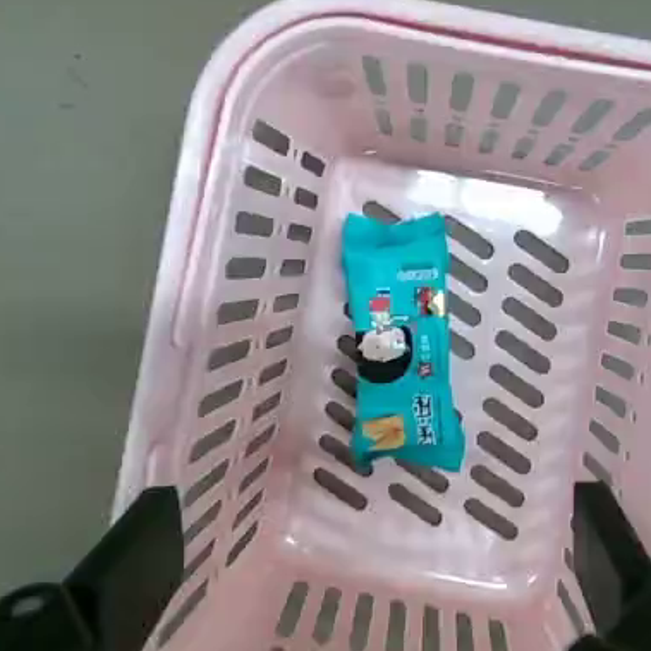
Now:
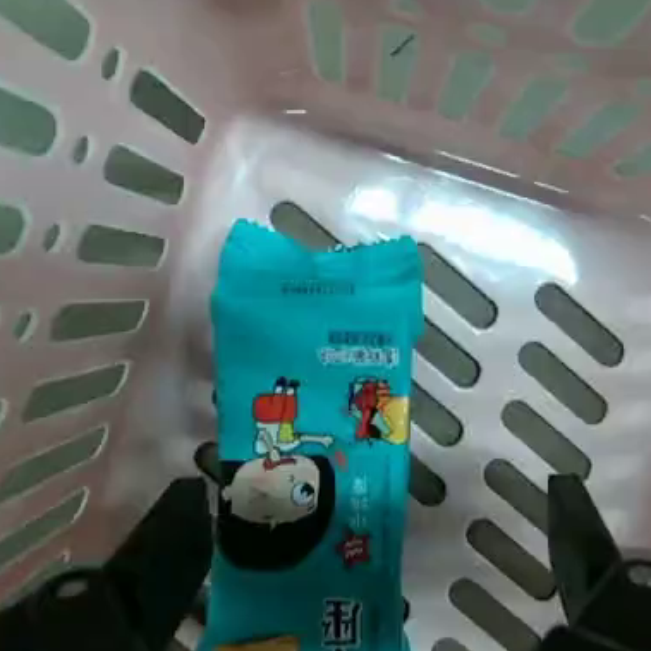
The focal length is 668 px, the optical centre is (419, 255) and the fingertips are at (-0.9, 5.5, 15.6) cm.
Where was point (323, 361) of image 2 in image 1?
[400, 279]
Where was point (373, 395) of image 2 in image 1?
[426, 294]
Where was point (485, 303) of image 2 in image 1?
[486, 245]
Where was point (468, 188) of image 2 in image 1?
[470, 182]
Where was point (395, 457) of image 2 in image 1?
[440, 324]
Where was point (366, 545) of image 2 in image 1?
[431, 367]
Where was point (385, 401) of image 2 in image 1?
[432, 296]
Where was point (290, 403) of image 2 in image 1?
[386, 301]
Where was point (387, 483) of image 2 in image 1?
[438, 337]
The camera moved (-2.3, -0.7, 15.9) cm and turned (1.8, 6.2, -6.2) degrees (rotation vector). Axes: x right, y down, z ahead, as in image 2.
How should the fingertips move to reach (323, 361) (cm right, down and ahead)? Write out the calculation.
In image 1: (400, 279)
Lens distortion: small
With the camera's turn undone = (400, 279) rotated by (-1.8, -6.2, 6.2) degrees = (324, 294)
Shift in y = 294 - 361 = -67 px
Pixels from centre = 294 - 255 = 39 px
Depth = (focal length * move down - pixels from centre * move ahead) / shift = (668 * (-0.7) - 39 * 15.9) / (-67) = (-467.6 - 620.1) / (-67) = -1087.7 / (-67) = 16.2 cm
Right of the camera = (x - centre x) * depth / focal length = (323 - 419) * 16.2 / 668 = -2.3 cm
Down from the camera = (y - centre y) * depth / focal length = (361 - 255) * 16.2 / 668 = 2.6 cm
Offset = (right, down, depth) - fingertips = (-2.3, 2.6, 16.2) - (-0.9, 5.5, 15.6) = (-1.4, -2.9, 0.6) cm
Between the fingers? no
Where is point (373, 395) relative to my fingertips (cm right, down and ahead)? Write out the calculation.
In image 1: (426, 294)
Lens distortion: small
With the camera's turn undone = (426, 294) rotated by (-1.8, -6.2, 6.2) degrees = (348, 312)
Shift in y = 312 - 395 = -83 px
Pixels from centre = 312 - 255 = 57 px
Depth = (focal length * move down - pixels from centre * move ahead) / shift = (668 * (-0.7) - 57 * 15.9) / (-83) = (-467.6 - 906.3) / (-83) = -1373.9 / (-83) = 16.6 cm
Right of the camera = (x - centre x) * depth / focal length = (373 - 419) * 16.6 / 668 = -1.1 cm
Down from the camera = (y - centre y) * depth / focal length = (395 - 255) * 16.6 / 668 = 3.5 cm
Offset = (right, down, depth) - fingertips = (-1.1, 3.5, 16.6) - (-0.9, 5.5, 15.6) = (-0.2, -2.0, 1.0) cm
Between the fingers? no
